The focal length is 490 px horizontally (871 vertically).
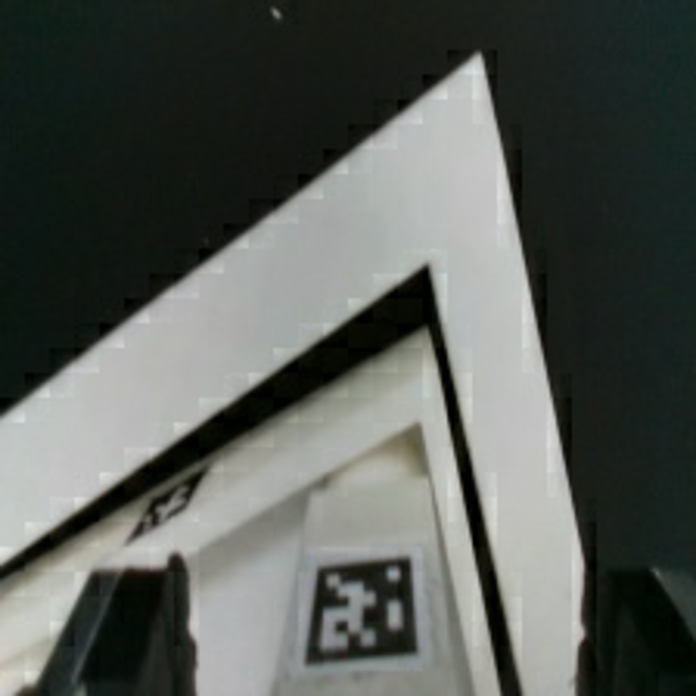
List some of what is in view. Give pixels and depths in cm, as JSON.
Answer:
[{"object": "leg", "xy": [368, 607], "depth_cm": 9.2}]

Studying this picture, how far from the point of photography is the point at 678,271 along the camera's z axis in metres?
0.14

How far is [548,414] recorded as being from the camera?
0.12m

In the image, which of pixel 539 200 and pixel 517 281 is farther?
pixel 539 200

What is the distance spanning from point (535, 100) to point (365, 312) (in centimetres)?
5.9

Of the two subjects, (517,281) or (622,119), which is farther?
(622,119)

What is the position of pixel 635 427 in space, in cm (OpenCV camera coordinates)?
(8.4, 1.4, 14.7)

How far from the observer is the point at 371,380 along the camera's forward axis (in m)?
0.13

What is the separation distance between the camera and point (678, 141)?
0.14 m

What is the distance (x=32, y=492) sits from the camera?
0.13 metres

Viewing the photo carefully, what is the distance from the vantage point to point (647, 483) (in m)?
0.15

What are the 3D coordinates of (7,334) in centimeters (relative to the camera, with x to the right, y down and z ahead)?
(-11.0, -0.2, 15.7)

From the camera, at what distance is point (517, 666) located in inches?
5.14

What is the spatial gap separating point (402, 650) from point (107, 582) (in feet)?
0.16

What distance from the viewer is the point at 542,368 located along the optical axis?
0.12 metres

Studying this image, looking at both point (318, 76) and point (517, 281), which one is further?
point (318, 76)

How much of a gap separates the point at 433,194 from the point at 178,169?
79mm

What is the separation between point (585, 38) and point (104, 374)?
0.453 ft
